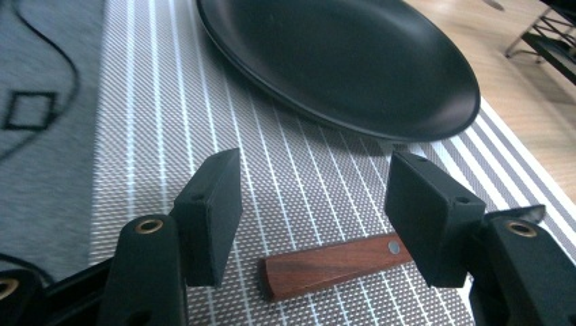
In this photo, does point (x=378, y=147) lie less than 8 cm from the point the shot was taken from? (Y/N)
N

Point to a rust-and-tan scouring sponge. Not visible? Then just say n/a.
n/a

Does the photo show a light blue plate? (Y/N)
N

